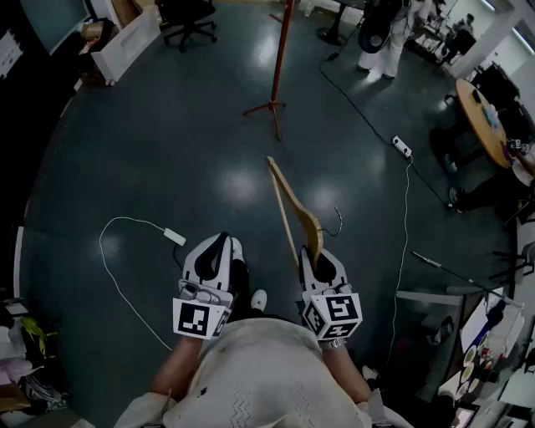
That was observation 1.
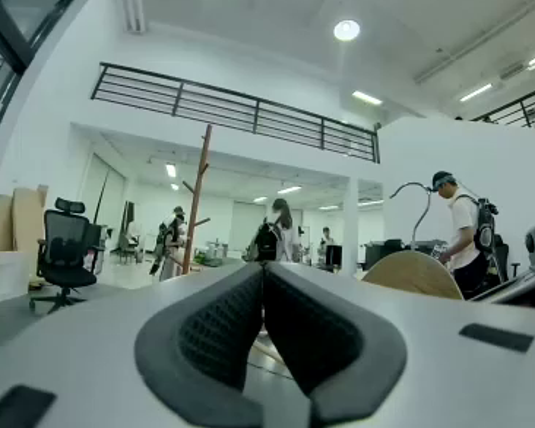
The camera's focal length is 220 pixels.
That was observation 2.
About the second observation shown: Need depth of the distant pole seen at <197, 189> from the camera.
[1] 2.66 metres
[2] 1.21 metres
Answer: 2
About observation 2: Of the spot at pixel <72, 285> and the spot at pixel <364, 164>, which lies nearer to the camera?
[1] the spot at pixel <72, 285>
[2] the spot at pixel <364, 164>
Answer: 1
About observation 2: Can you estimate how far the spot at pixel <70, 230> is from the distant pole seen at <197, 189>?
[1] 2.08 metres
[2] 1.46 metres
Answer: 1
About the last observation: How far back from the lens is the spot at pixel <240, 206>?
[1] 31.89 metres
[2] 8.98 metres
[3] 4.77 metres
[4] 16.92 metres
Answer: 2
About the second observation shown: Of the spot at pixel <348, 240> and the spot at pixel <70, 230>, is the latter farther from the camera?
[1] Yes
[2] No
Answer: 2
